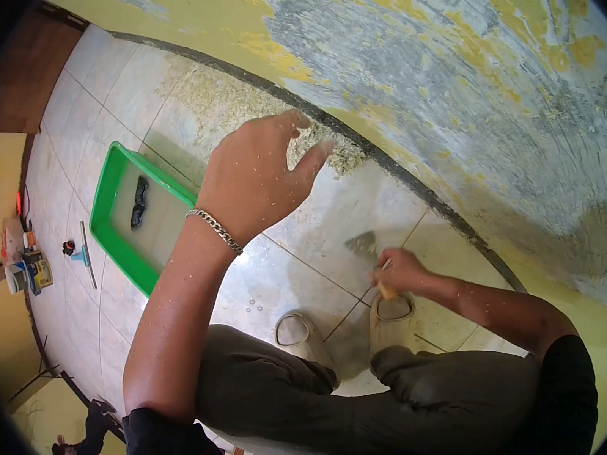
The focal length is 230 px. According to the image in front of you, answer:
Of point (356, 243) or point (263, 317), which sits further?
point (263, 317)

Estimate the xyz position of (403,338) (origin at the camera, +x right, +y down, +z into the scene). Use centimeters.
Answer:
(23.4, 26.5, 47.1)

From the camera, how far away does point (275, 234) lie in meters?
0.563

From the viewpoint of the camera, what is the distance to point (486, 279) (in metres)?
0.503

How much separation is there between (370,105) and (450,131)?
118 millimetres

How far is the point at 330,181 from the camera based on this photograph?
528 mm

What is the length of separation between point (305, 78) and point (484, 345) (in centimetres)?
87.2

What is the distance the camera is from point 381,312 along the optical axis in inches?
19.94

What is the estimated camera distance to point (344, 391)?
555 mm

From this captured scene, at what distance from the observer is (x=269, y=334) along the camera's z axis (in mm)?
593

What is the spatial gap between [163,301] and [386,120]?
32.3 centimetres

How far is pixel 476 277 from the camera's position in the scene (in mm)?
508

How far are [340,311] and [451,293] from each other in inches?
12.88

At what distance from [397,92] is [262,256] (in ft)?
1.561

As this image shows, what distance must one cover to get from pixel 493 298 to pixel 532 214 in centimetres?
14.0

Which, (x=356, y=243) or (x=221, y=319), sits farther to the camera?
(x=221, y=319)

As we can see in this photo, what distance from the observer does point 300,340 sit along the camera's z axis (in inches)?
20.94

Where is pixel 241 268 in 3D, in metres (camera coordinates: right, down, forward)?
(-0.163, 0.107, 0.589)

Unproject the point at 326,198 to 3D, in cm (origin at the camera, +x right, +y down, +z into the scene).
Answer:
(5.3, -6.8, 53.4)

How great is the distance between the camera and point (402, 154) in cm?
36.2
